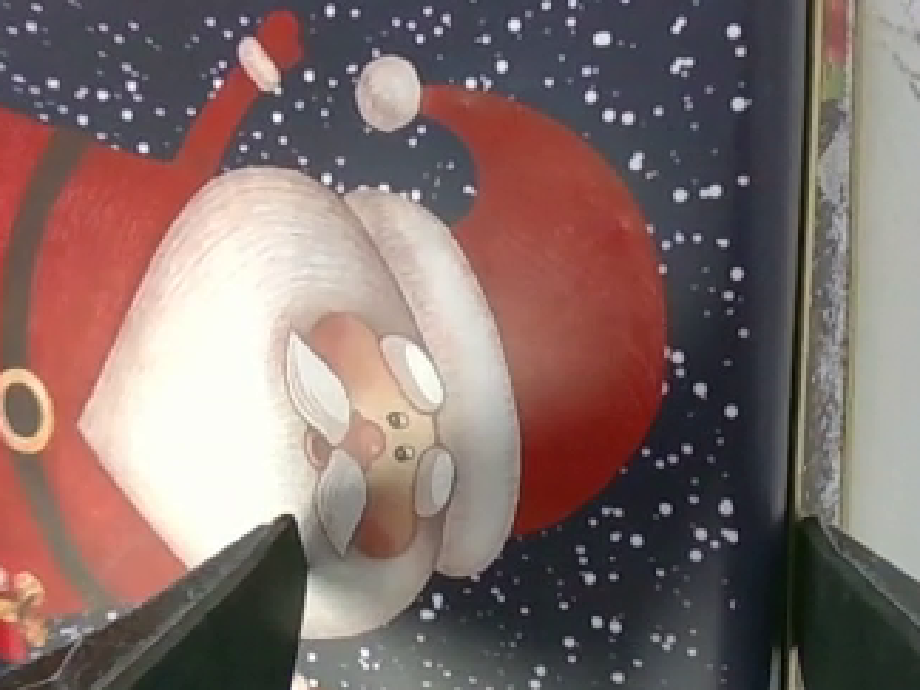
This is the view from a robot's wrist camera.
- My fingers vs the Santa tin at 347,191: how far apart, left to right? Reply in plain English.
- 24 mm to the left to line up with the Santa tin.
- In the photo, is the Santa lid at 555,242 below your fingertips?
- No.
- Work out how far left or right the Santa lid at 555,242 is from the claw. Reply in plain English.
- My estimate is 2 mm to the right.
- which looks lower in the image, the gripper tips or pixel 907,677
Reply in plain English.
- In the image, pixel 907,677 appears lower than the gripper tips.
